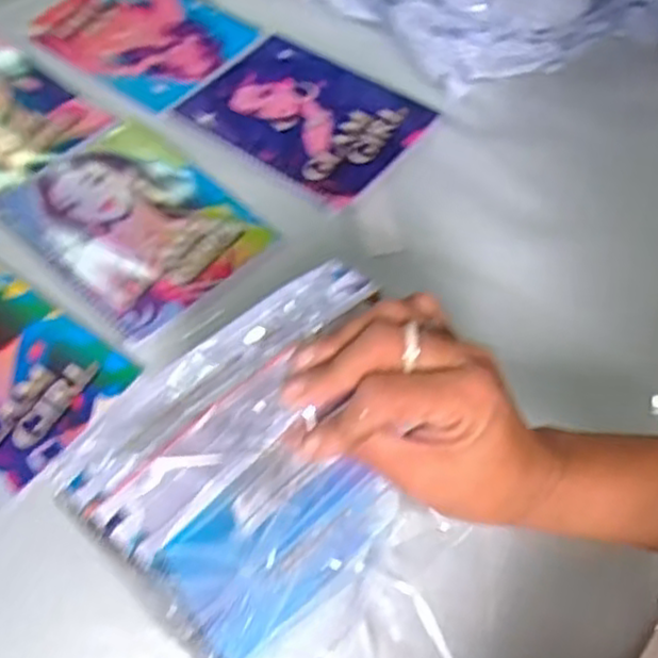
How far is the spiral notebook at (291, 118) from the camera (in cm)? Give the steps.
Edge pixels: (177, 110), (436, 115)
Real span ≈ 22.9 cm
Span in pixels = √((436 − 177)² + (115 − 110)²) = 259 px
Focal length ≈ 770 px
Depth = focal length × real span ÷ span in pixels = 770 × 22.9 ÷ 259 = 68.1 cm
